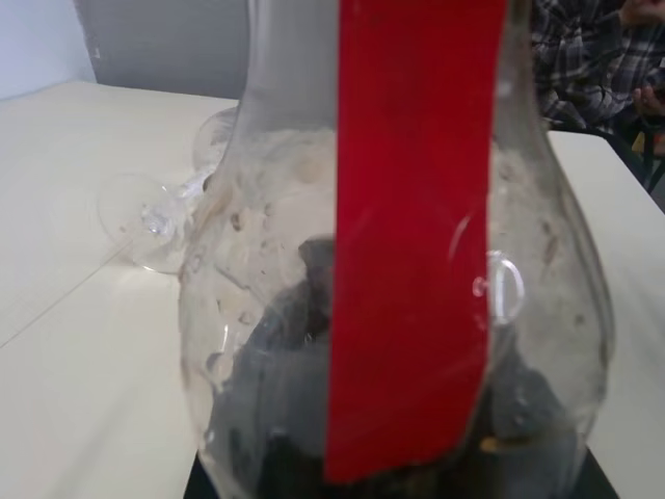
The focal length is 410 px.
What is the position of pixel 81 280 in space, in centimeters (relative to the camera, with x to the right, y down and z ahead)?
(-15.6, 1.7, 25.3)

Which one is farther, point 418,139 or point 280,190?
point 280,190

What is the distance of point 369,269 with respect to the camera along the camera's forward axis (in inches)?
2.29

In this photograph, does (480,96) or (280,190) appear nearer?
(480,96)

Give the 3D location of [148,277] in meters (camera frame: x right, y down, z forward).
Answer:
(-0.116, 0.015, 0.258)

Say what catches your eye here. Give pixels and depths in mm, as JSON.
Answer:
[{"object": "drink", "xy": [416, 417], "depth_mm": 57}]

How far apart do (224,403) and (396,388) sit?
0.027 m

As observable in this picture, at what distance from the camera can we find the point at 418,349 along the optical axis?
0.187 ft

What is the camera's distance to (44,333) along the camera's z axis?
216mm

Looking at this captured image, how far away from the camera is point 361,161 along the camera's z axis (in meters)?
0.060

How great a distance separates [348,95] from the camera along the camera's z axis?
0.061m

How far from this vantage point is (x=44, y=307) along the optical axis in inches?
9.14

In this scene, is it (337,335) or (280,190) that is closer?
(337,335)

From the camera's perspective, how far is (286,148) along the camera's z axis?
0.146 metres

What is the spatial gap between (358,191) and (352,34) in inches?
0.92

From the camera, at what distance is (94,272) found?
259 mm

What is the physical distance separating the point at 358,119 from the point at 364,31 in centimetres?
1.3
